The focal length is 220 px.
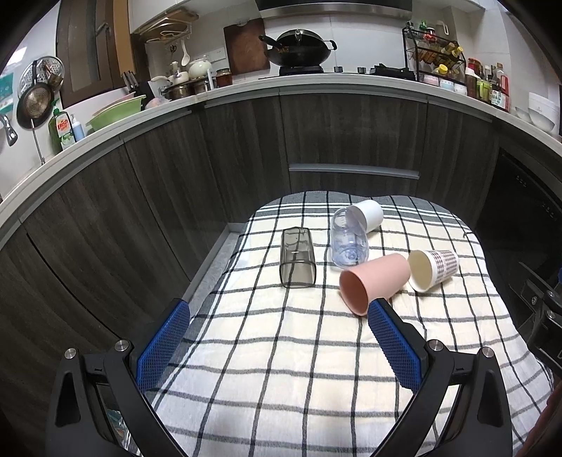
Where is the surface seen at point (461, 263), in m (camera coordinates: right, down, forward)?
(0.382, 0.051, 0.328)

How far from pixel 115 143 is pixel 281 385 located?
0.699 m

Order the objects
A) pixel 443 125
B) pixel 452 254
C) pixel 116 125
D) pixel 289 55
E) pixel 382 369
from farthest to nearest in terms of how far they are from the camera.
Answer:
pixel 289 55, pixel 443 125, pixel 116 125, pixel 452 254, pixel 382 369

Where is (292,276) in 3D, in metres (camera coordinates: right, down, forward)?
(0.024, 0.067, 0.372)

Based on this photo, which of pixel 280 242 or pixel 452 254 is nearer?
pixel 452 254

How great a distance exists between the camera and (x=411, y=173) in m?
0.758

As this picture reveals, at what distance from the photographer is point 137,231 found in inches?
23.13

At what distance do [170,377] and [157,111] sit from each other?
0.755m

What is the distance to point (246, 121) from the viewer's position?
2.617ft

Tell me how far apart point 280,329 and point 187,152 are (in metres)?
0.790

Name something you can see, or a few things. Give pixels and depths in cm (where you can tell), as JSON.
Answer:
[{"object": "plaid paper cup", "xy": [433, 269], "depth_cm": 26.8}, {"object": "wok", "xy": [299, 47]}, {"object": "checked cloth", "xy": [281, 351], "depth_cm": 27.1}, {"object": "white cup", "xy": [367, 215], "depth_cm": 39.4}, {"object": "pink cup", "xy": [374, 281], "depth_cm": 26.9}, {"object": "clear cup", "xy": [347, 239]}]

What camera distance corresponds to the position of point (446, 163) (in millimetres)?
669

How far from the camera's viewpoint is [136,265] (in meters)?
0.588

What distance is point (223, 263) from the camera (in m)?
1.090

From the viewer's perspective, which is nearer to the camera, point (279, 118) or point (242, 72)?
point (279, 118)

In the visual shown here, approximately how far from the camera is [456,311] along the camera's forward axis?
10.12 inches

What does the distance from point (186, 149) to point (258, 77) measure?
2.465 ft

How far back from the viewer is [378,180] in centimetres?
82.5
